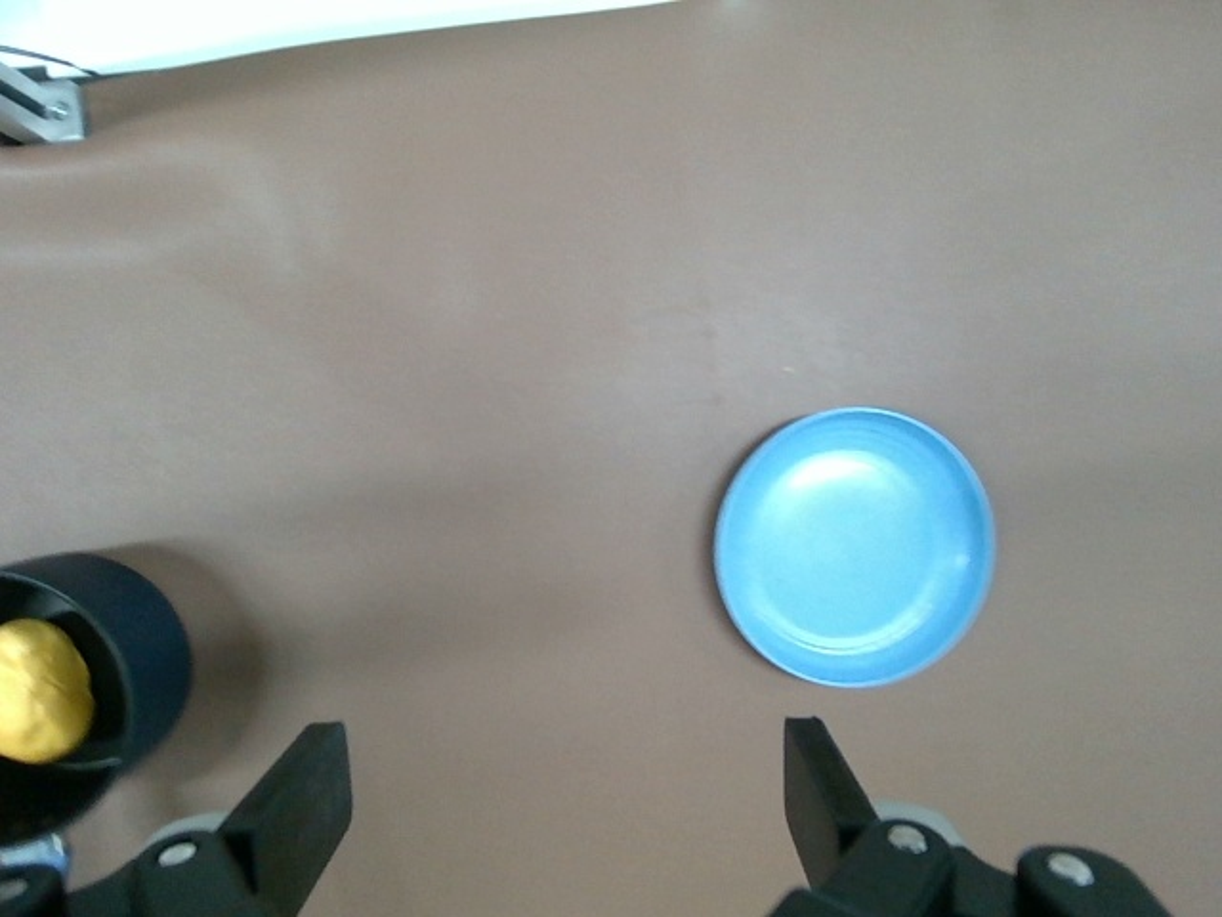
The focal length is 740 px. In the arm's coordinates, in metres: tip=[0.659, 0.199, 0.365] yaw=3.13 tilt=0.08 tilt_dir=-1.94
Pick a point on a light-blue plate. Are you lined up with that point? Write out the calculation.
Light-blue plate: pixel (854, 549)
Going straight down, the gripper lands at: (581, 525)
Error right in the picture ≈ 0.197 m
Error up in the picture ≈ -0.020 m
Picture right, in the arm's axes = (cos(yaw), sin(yaw)) = (cos(3.13), sin(3.13)) = (-1.000, 0.012)
Picture up, in the arm's axes = (-sin(yaw), cos(yaw)) = (-0.012, -1.000)
Move = error right · picture right + error up · picture up = 0.197 · (-1.000, 0.012) + (-0.020) · (-0.012, -1.000) = (-0.197, 0.022) m
Target = tip + move = (0.659, 0.199) + (-0.197, 0.022) = (0.462, 0.221) m
Length of the move = √((-0.197)² + 0.022²) = 0.198 m
Lined up (within 0.02 m)? 0.198 ≥ 0.02, so no
